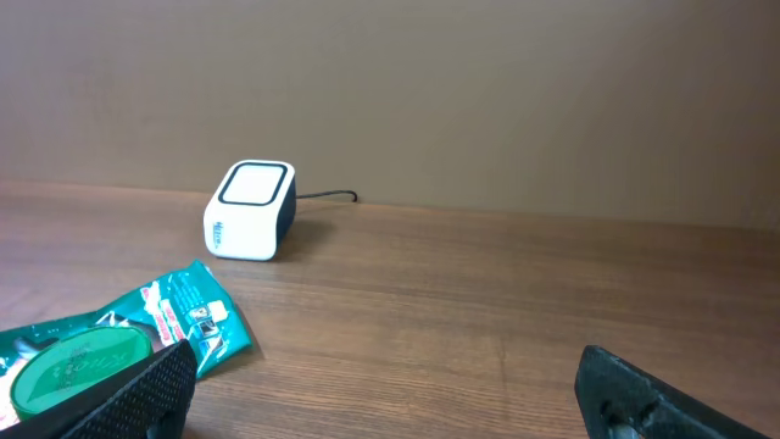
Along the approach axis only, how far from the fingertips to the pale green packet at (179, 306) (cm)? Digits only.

22.1

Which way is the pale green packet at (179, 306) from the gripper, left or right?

left

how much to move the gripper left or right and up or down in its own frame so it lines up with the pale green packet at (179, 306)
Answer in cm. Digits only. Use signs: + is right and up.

(-19.1, -15.3)

